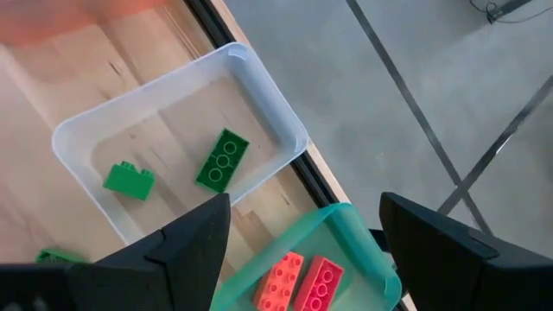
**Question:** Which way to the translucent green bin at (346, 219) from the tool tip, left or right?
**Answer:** I'd say right.

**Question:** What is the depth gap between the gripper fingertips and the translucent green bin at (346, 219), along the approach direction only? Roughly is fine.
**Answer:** Around 17 cm to go.

